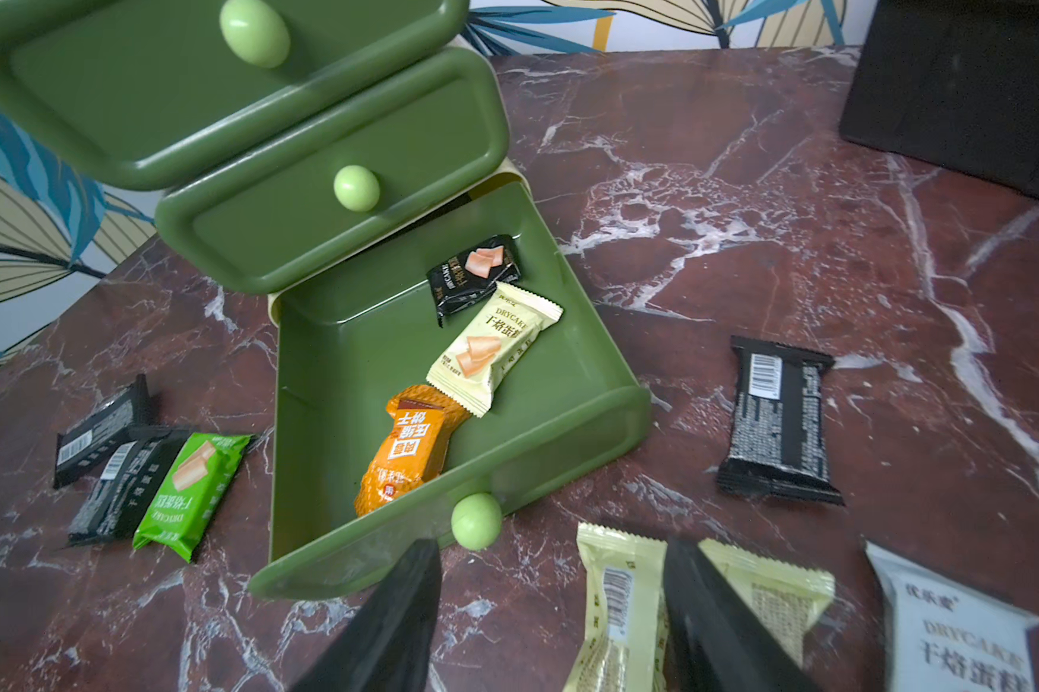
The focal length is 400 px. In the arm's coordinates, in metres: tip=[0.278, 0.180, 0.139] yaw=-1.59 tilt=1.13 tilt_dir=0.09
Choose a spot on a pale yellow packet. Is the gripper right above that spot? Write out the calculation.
Pale yellow packet: pixel (492, 349)
Where the gripper would land: (601, 607)
Gap right in the picture ≈ -0.063 m
Gap up in the picture ≈ 0.135 m
Picture right, in the arm's axes = (cos(yaw), sin(yaw)) = (cos(-1.59), sin(-1.59)) = (-0.019, -1.000)
Picture up, in the arm's axes = (-sin(yaw), cos(yaw)) = (1.000, -0.019)
Move = gap right × picture right + gap up × picture up = -0.063 × (-0.019, -1.000) + 0.135 × (1.000, -0.019) = (0.136, 0.060) m
Target = tip + move = (0.278, 0.180) + (0.136, 0.060) = (0.414, 0.240) m
Distance to move = √(0.136² + 0.060²) = 0.149 m
Lined up (within 0.02 m)? 0.149 ≥ 0.02, so no
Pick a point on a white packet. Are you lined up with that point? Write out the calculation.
White packet: pixel (952, 634)
Where the gripper would land: (601, 607)
Gap right in the picture ≈ 0.133 m
Gap up in the picture ≈ -0.007 m
Picture right, in the arm's axes = (cos(yaw), sin(yaw)) = (cos(-1.59), sin(-1.59)) = (-0.019, -1.000)
Picture up, in the arm's axes = (-sin(yaw), cos(yaw)) = (1.000, -0.019)
Move = gap right × picture right + gap up × picture up = 0.133 × (-0.019, -1.000) + (-0.007) × (1.000, -0.019) = (-0.010, -0.133) m
Target = tip + move = (0.278, 0.180) + (-0.010, -0.133) = (0.268, 0.047) m
Distance to move = √((-0.010)² + (-0.133)²) = 0.133 m
Lined up (within 0.02 m)? 0.133 ≥ 0.02, so no
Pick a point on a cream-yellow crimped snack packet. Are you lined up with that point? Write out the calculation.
Cream-yellow crimped snack packet: pixel (617, 601)
Where the gripper would land: (601, 607)
Gap right in the picture ≈ 0.008 m
Gap up in the picture ≈ 0.002 m
Picture right, in the arm's axes = (cos(yaw), sin(yaw)) = (cos(-1.59), sin(-1.59)) = (-0.019, -1.000)
Picture up, in the arm's axes = (-sin(yaw), cos(yaw)) = (1.000, -0.019)
Move = gap right × picture right + gap up × picture up = 0.008 × (-0.019, -1.000) + 0.002 × (1.000, -0.019) = (0.002, -0.008) m
Target = tip + move = (0.278, 0.180) + (0.002, -0.008) = (0.280, 0.172) m
Distance to move = √(0.002² + (-0.008)²) = 0.008 m
Lined up (within 0.02 m)? 0.008 < 0.02, so yes
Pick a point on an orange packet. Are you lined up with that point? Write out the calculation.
Orange packet: pixel (406, 453)
Where the gripper would land: (601, 607)
Gap right in the picture ≈ -0.106 m
Gap up in the picture ≈ 0.070 m
Picture right, in the arm's axes = (cos(yaw), sin(yaw)) = (cos(-1.59), sin(-1.59)) = (-0.019, -1.000)
Picture up, in the arm's axes = (-sin(yaw), cos(yaw)) = (1.000, -0.019)
Move = gap right × picture right + gap up × picture up = -0.106 × (-0.019, -1.000) + 0.070 × (1.000, -0.019) = (0.072, 0.105) m
Target = tip + move = (0.278, 0.180) + (0.072, 0.105) = (0.350, 0.285) m
Distance to move = √(0.072² + 0.105²) = 0.127 m
Lined up (within 0.02 m)? 0.127 ≥ 0.02, so no
